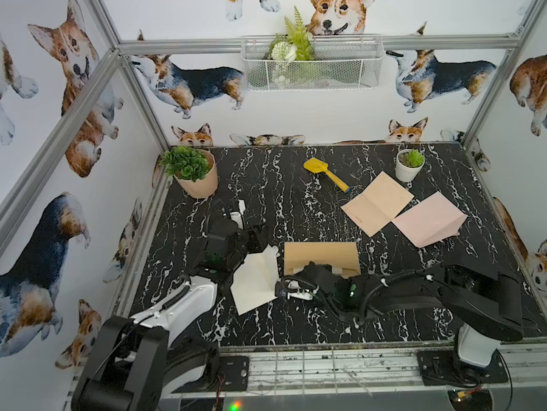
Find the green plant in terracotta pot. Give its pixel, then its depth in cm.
(194, 170), 96.0 cm
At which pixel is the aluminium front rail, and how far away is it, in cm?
(320, 371), 76.6 cm
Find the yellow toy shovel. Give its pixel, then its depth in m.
(316, 166), 1.151 m
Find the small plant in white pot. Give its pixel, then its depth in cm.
(408, 162), 106.1 cm
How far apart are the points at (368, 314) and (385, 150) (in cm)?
73.8
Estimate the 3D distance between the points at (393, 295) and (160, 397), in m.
0.394
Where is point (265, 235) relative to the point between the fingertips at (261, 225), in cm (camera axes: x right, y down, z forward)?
1.9, 1.7, -4.6
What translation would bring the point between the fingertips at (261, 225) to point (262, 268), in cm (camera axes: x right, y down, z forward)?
-0.2, 13.2, 4.3
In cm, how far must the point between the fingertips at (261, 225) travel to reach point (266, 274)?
14.2
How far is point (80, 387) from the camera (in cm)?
41.4
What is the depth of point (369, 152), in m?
1.228
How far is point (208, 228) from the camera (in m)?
0.672
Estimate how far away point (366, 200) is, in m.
1.082
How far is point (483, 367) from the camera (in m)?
0.621
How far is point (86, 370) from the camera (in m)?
0.421
